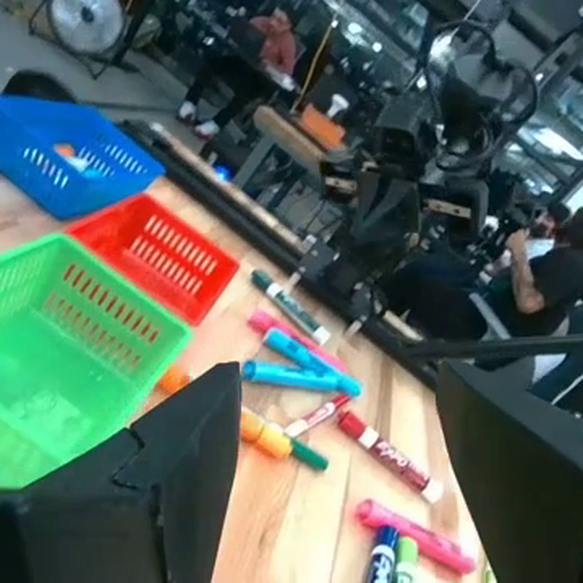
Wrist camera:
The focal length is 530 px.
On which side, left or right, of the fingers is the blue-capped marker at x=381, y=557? Right.
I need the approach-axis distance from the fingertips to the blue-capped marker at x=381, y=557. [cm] 18.7 cm.
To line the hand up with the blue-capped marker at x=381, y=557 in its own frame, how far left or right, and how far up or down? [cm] 4.9 cm to the right / 24.4 cm down.
